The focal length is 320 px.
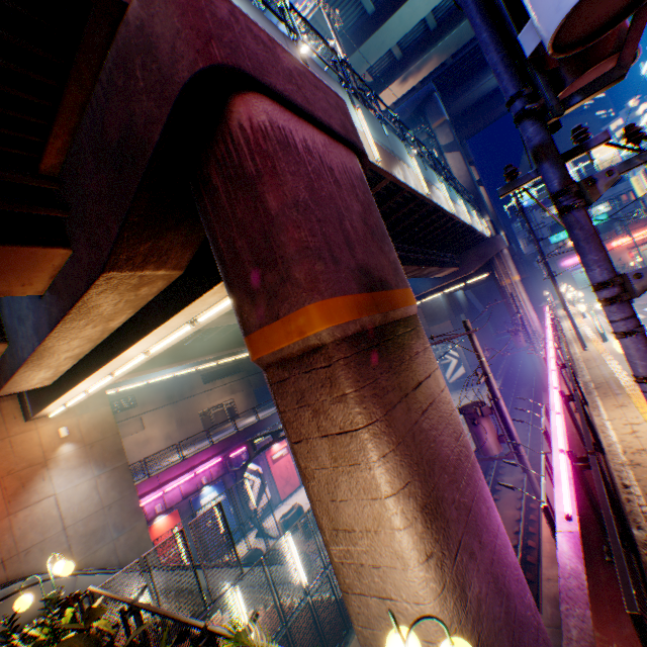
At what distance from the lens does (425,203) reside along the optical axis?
15562 millimetres

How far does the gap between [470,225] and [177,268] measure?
71.6 ft

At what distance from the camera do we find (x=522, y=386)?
38531 mm

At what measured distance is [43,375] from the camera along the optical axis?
10.1m

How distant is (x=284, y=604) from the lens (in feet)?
37.9

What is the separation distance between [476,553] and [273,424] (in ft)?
88.4

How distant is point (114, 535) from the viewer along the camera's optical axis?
49.6ft

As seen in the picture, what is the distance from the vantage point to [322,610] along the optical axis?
41.0 ft

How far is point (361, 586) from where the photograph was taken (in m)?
3.94

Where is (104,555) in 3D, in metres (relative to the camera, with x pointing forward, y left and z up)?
(14.60, 9.88, -10.47)

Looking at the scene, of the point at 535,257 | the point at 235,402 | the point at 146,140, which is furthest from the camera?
the point at 535,257

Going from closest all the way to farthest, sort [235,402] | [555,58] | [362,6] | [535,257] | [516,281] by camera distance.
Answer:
1. [555,58]
2. [362,6]
3. [516,281]
4. [235,402]
5. [535,257]

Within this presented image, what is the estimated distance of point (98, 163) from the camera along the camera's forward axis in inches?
190

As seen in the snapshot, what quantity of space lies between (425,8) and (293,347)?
27579 millimetres

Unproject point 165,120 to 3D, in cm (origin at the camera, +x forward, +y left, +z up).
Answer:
(382, 187, 239)

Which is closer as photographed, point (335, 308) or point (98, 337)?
point (335, 308)

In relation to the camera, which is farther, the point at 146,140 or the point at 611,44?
the point at 146,140

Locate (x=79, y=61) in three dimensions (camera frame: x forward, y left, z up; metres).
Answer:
(4.29, 3.23, 3.47)

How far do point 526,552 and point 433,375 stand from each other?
611 inches

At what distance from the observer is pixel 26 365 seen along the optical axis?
8461mm

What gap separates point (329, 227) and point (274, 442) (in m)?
19.4

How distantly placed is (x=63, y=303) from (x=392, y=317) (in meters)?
6.28

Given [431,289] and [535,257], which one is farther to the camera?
[535,257]
